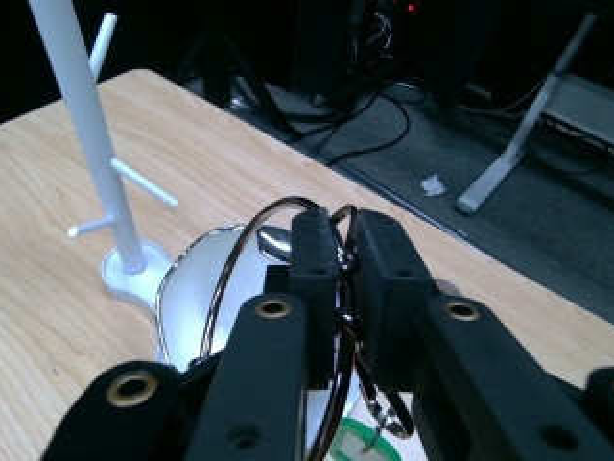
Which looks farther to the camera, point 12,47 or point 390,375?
point 12,47

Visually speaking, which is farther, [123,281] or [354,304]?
[123,281]

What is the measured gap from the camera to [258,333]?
6.6 centimetres

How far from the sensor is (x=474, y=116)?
5.984 feet

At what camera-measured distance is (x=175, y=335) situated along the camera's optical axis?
0.28m

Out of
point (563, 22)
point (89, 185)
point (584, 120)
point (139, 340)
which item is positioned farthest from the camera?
point (563, 22)

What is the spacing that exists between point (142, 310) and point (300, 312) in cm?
33.7

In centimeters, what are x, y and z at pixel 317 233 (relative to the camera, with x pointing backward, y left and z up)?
(-9.7, -0.2, -0.1)

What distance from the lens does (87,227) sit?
0.962 feet

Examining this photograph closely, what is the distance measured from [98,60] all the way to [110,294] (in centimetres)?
20.7

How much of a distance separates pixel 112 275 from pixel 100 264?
3.4cm

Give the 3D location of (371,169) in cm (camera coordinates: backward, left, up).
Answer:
(-153.7, -23.7, 22.2)

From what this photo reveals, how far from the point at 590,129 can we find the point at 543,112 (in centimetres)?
15.4

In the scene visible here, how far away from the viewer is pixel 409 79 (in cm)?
196.8

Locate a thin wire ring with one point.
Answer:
(233,279)

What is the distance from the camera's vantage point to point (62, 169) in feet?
1.57

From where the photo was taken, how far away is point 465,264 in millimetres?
436

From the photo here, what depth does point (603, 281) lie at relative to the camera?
128.3 cm
